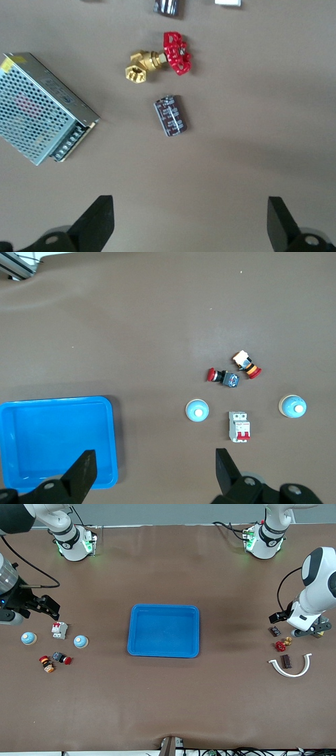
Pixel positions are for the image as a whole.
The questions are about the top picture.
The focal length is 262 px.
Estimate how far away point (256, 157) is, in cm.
35.5
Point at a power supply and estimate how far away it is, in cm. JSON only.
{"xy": [38, 108], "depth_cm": 33.3}
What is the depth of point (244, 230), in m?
0.39
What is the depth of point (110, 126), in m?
0.37
